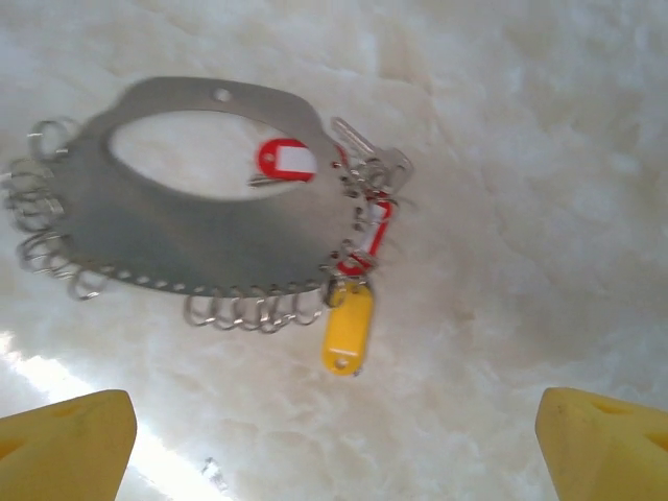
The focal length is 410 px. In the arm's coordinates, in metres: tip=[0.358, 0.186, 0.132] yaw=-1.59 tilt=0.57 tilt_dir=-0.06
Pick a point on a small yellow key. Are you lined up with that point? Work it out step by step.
Small yellow key: at (347, 326)
Going straight down, the gripper lands at: (329, 351)
Error right in the picture: about 0.010 m
Error up in the picture: about 0.013 m
Picture right, in the arm's axes = (cos(yaw), sin(yaw)) = (cos(-1.59), sin(-1.59)) = (-0.019, -1.000)
Picture up, in the arm's axes = (-sin(yaw), cos(yaw)) = (1.000, -0.019)
Move = error right * picture right + error up * picture up = 0.010 * (-0.019, -1.000) + 0.013 * (1.000, -0.019) = (0.013, -0.010) m
Goal = tip + move = (0.358, 0.186) + (0.013, -0.010) = (0.371, 0.176) m
Length of the move = sqrt(0.013^2 + (-0.010)^2) = 0.016 m
Lined up (within 0.02 m)? 0.016 < 0.02, so yes
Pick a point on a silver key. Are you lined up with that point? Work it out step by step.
Silver key: at (371, 157)
Going straight down, the gripper lands at: (329, 351)
Error right in the picture: about 0.024 m
Error up in the picture: about 0.105 m
Picture right, in the arm's axes = (cos(yaw), sin(yaw)) = (cos(-1.59), sin(-1.59)) = (-0.019, -1.000)
Picture up, in the arm's axes = (-sin(yaw), cos(yaw)) = (1.000, -0.019)
Move = error right * picture right + error up * picture up = 0.024 * (-0.019, -1.000) + 0.105 * (1.000, -0.019) = (0.105, -0.026) m
Goal = tip + move = (0.358, 0.186) + (0.105, -0.026) = (0.463, 0.160) m
Length of the move = sqrt(0.105^2 + (-0.026)^2) = 0.108 m
Lined up (within 0.02 m)? 0.108 >= 0.02, so no
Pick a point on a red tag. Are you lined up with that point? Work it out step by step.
Red tag: at (287, 162)
Going straight down, the gripper lands at: (329, 351)
Error right in the picture: about -0.022 m
Error up in the picture: about 0.102 m
Picture right, in the arm's axes = (cos(yaw), sin(yaw)) = (cos(-1.59), sin(-1.59)) = (-0.019, -1.000)
Picture up, in the arm's axes = (-sin(yaw), cos(yaw)) = (1.000, -0.019)
Move = error right * picture right + error up * picture up = -0.022 * (-0.019, -1.000) + 0.102 * (1.000, -0.019) = (0.102, 0.020) m
Goal = tip + move = (0.358, 0.186) + (0.102, 0.020) = (0.460, 0.206) m
Length of the move = sqrt(0.102^2 + 0.020^2) = 0.104 m
Lined up (within 0.02 m)? 0.104 >= 0.02, so no
